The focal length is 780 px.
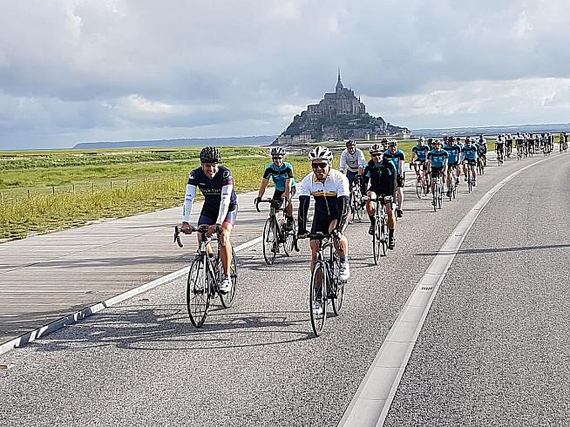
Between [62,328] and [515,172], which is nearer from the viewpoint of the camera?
[62,328]

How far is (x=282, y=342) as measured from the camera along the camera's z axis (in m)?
7.25

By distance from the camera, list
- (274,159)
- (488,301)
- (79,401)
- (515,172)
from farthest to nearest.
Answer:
1. (515,172)
2. (274,159)
3. (488,301)
4. (79,401)

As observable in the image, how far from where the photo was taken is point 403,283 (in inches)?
402

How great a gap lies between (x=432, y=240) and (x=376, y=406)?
379 inches

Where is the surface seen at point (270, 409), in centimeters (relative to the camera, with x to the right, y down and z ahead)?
(-10, 136, 540)

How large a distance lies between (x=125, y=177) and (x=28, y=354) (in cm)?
5540

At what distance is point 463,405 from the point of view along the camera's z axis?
5.38 metres

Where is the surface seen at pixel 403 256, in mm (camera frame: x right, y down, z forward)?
(1933, 706, 12750)

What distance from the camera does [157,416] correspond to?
532cm

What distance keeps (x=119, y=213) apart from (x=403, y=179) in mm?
10376

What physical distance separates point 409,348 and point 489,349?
696mm

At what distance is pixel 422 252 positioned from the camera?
43.1 feet

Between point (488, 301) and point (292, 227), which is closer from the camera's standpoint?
point (488, 301)

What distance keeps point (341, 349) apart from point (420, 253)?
6.35 m

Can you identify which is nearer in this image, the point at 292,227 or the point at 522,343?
the point at 522,343

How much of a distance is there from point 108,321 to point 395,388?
3.75 metres

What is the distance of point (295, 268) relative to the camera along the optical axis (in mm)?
11836

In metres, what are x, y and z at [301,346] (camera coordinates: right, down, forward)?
(0.15, 1.21, 7.10)

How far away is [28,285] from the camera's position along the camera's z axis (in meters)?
10.6

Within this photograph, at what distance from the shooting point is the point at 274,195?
43.6ft

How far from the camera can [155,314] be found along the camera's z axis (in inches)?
343

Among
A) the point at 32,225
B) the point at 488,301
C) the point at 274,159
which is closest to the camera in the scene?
the point at 488,301
